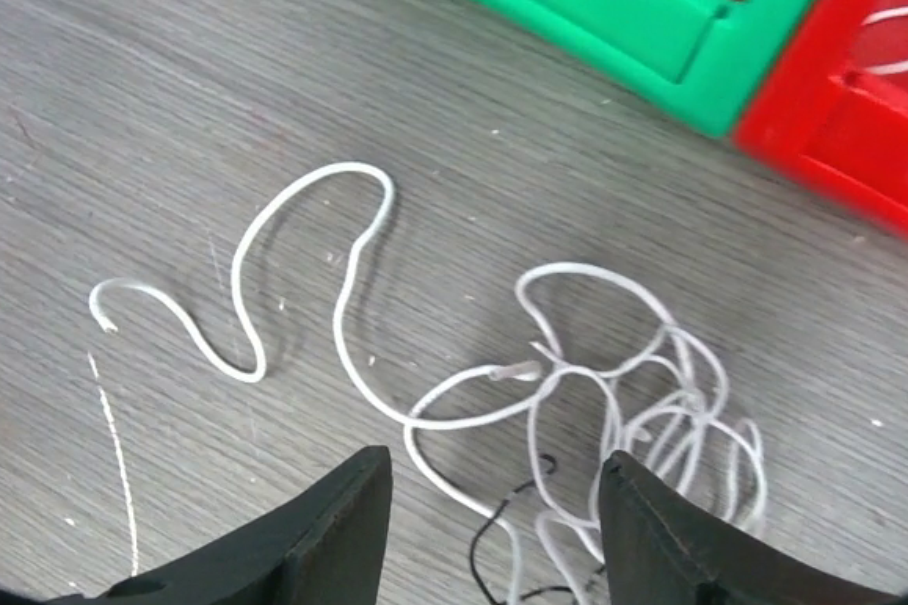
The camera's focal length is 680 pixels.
Reading the photo left to right like a line of English text, do you come to the green tray @ [690, 49] after or before the photo's centre?
A. before
B. after
B
Which way, left or right, is the correct direction to pan the camera to centre the green tray @ [690, 49]?
A. left
B. right
B
